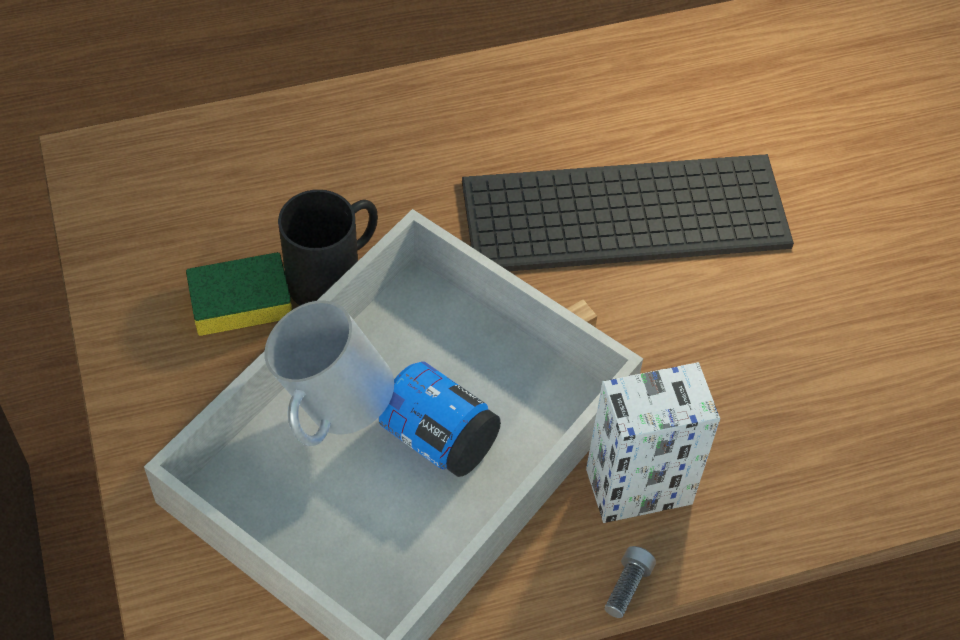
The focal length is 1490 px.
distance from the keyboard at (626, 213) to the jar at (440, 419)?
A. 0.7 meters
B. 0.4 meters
B
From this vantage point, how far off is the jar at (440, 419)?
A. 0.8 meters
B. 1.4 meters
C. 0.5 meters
B
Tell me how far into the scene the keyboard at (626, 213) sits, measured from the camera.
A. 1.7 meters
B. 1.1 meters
A
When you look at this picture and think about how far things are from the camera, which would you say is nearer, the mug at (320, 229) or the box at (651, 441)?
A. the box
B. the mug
A
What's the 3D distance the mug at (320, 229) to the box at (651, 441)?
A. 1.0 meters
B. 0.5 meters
B
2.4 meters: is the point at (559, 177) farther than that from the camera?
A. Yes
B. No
B
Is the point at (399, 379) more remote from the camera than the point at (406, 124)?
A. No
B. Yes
A
